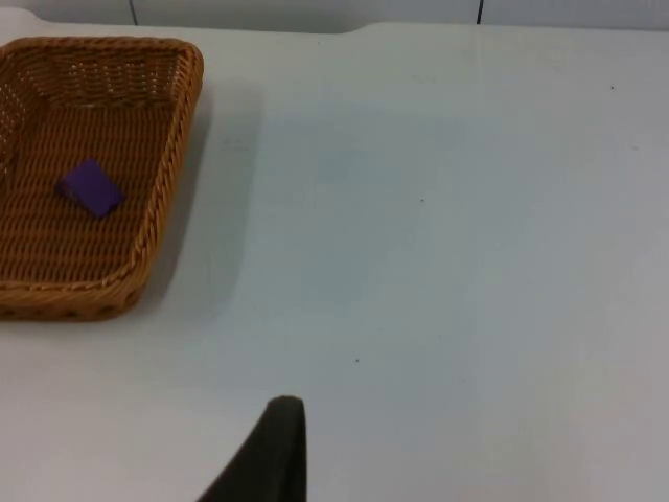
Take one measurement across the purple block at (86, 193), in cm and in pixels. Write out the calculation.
True size ≈ 3.5 cm
Opposite edges: (75, 204), (108, 175)
Size in pixels = √((108 - 75)² + (204 - 175)²) = 44 px
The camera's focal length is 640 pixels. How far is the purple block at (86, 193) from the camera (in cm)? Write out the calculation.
Depth = focal length × true size / size in pixels = 640 × 3.5 / 44 = 50.9 cm
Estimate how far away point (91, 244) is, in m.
0.508
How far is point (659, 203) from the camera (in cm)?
53.7
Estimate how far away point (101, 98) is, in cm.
62.0
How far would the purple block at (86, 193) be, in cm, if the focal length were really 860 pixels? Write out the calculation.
Depth = focal length × true size / size in pixels = 860 × 3.5 / 44 = 68.4 cm
